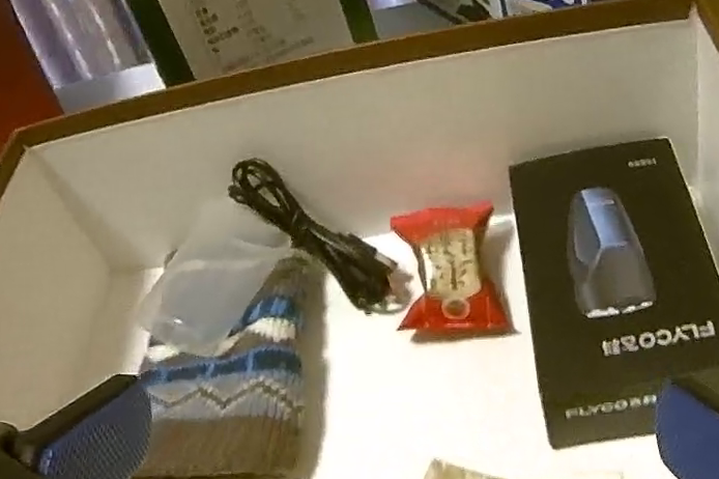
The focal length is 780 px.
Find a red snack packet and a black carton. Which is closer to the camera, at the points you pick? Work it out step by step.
Red snack packet: at (460, 301), depth ≈ 34.9 cm
Black carton: at (627, 305), depth ≈ 29.2 cm
Compare the depths: 29.2 < 34.9
Answer: black carton
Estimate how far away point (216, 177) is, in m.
0.385
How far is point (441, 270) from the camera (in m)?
0.352
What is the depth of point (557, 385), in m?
0.281
